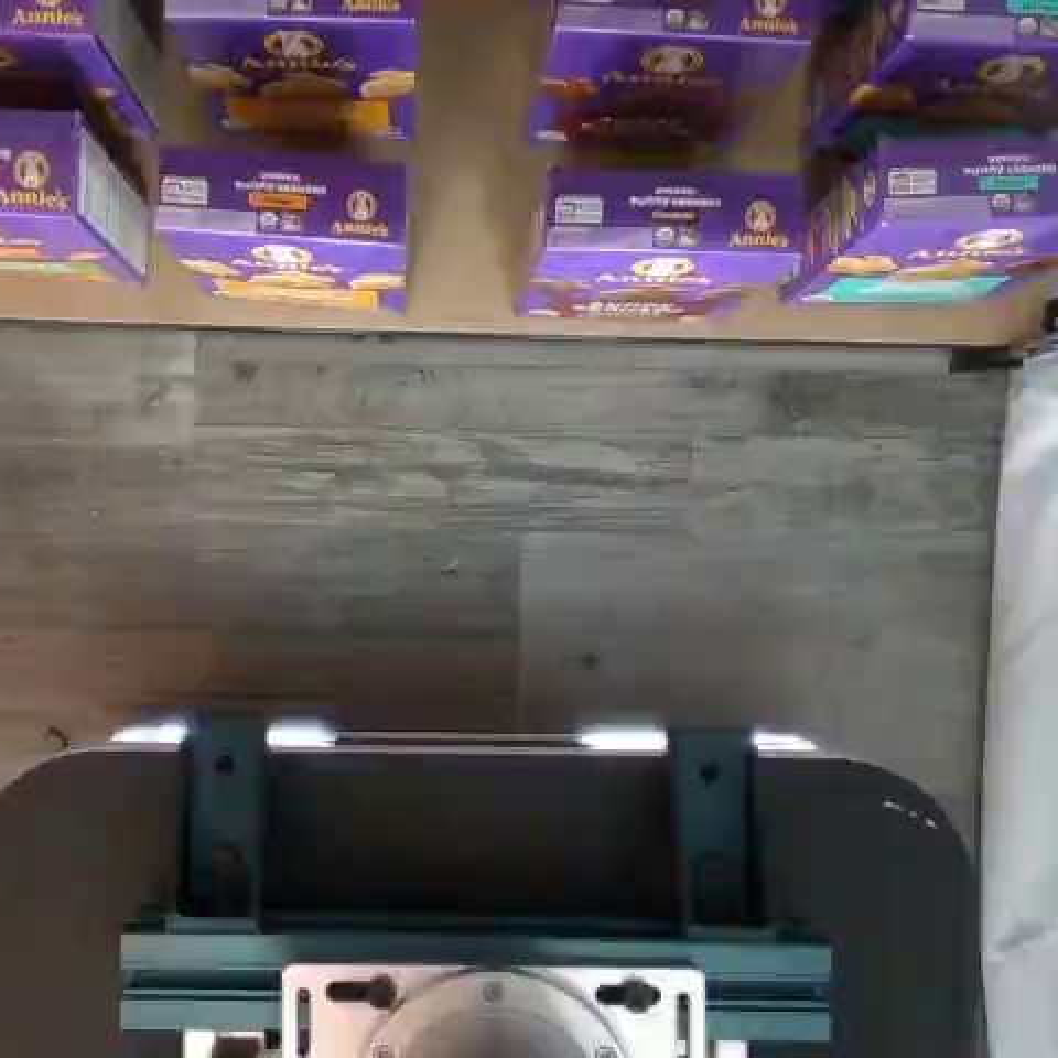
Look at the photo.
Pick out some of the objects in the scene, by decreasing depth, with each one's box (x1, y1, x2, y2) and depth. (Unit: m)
1. purple snack box: [168, 0, 417, 139], 0.792 m
2. purple snack box: [533, 0, 820, 148], 0.777 m
3. purple snack box: [809, 0, 1058, 145], 0.751 m
4. purple snack box: [156, 148, 408, 311], 0.726 m
5. purple snack box: [520, 168, 802, 320], 0.722 m
6. purple snack box: [785, 137, 1058, 304], 0.718 m

